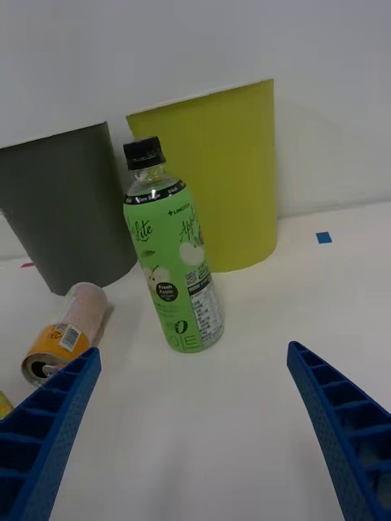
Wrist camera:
Prompt: What is the longest dimension of the green bottle?
Response: 20.7cm

Prompt: Jaw opening for the green bottle?
Response: 5.9cm

Prompt: Which is farther out, the light green bin at (213, 176) or the green bottle?
Response: the light green bin

